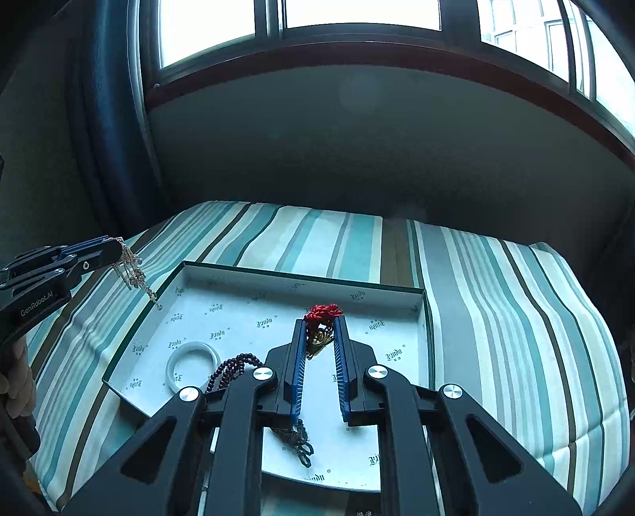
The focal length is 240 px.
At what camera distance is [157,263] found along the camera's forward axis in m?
0.394

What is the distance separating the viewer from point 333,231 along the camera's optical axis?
41.9 cm

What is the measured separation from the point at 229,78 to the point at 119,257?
2.211 ft

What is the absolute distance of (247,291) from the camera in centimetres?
30.9

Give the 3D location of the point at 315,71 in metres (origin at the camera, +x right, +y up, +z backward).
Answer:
(-0.013, 0.507, -0.485)

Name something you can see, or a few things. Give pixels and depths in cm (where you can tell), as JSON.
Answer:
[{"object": "red-corded gold charm", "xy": [322, 314], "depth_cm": 12.5}, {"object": "tassel", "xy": [133, 274], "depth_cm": 16.7}, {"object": "tray", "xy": [302, 282], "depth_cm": 28.9}, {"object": "dark bead bracelet", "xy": [234, 367]}]

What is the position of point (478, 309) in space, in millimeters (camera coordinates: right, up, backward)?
(214, -59, -275)

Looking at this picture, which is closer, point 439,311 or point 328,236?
point 439,311

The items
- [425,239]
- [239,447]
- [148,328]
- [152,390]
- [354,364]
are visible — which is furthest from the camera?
[425,239]

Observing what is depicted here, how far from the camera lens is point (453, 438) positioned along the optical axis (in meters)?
0.047

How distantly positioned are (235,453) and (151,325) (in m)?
0.292

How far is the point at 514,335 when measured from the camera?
23.0 cm

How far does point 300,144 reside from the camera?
635 mm

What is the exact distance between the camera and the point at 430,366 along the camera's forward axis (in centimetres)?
19.2

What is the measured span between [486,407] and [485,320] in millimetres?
119

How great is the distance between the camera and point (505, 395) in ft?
0.578

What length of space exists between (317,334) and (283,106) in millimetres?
660

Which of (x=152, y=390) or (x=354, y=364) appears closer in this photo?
(x=354, y=364)
